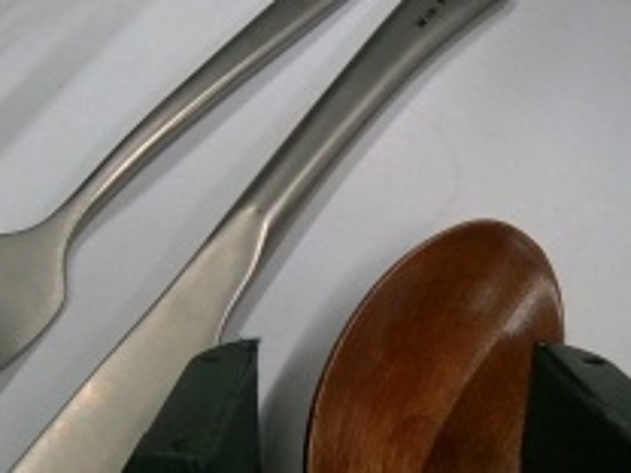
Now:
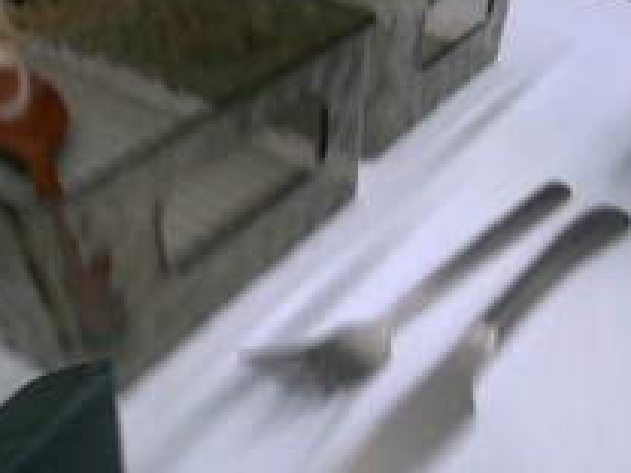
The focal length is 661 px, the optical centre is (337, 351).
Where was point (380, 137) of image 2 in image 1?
out of view
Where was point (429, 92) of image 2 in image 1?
out of view
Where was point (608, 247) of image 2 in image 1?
[476, 26]
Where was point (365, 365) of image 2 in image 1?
[11, 331]
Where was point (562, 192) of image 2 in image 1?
out of view
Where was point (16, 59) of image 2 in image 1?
out of view
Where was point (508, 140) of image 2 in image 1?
out of view
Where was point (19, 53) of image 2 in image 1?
out of view
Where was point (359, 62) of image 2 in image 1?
out of view
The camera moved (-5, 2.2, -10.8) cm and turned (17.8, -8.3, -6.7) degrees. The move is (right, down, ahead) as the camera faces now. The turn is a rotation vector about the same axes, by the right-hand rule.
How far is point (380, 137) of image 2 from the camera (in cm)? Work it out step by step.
Match in image 1: out of view, so can't triangulate
Depth by eye ≈ 30.6 cm
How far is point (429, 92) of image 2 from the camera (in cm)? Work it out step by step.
Match in image 1: out of view, so can't triangulate
Depth by eye ≈ 33.2 cm
